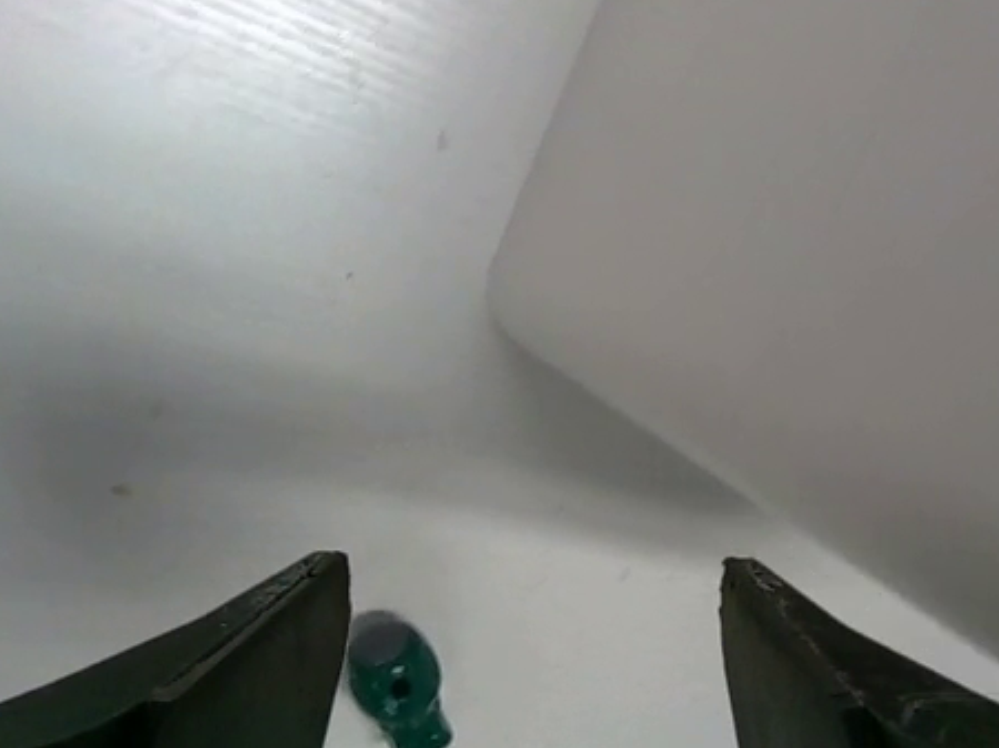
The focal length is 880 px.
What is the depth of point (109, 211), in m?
0.251
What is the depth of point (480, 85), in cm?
28.0
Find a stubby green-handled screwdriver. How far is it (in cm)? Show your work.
Location: (394, 669)
Edge pixels: (365, 709), (439, 696)
Size in pixels = √((439 − 365)² + (709 − 696)²) = 75 px
Real size ≈ 2.8 cm
Distance = focal length × real size ÷ size in pixels = 880 × 2.8 ÷ 75 = 32.9 cm
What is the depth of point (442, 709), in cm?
36.7
